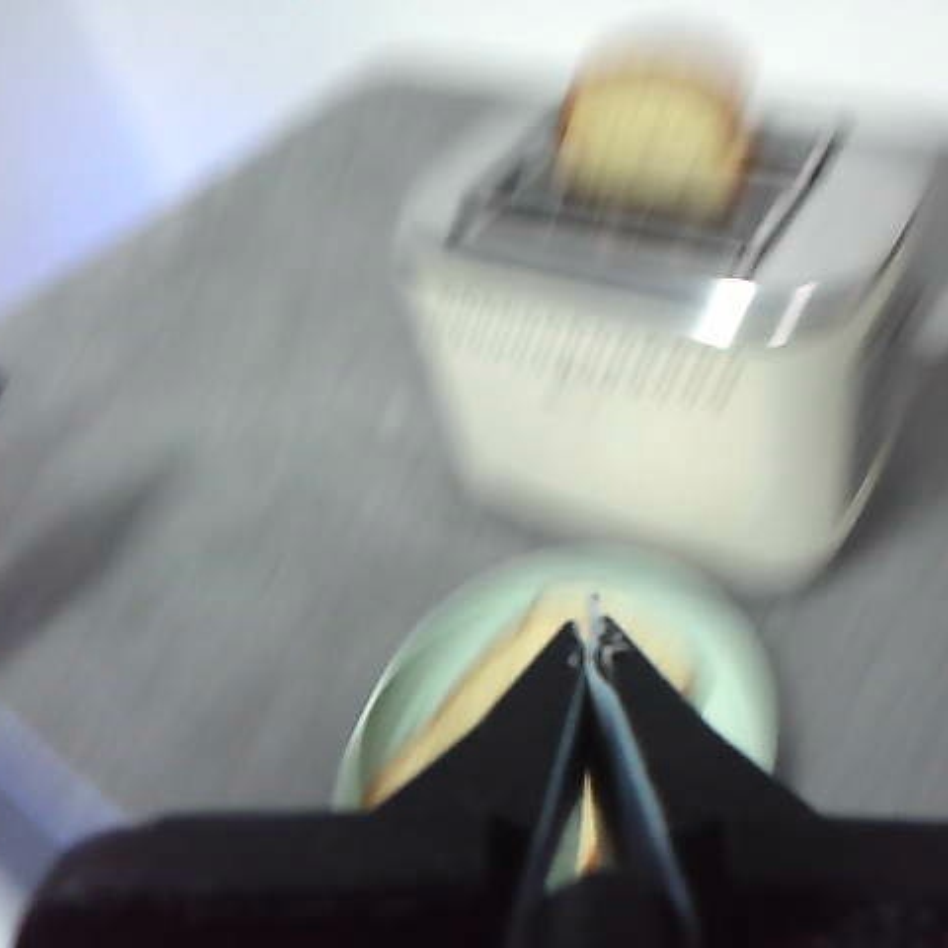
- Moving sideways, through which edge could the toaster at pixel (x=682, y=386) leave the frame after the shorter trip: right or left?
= right
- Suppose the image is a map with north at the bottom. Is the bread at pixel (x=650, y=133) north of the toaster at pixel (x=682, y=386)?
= no
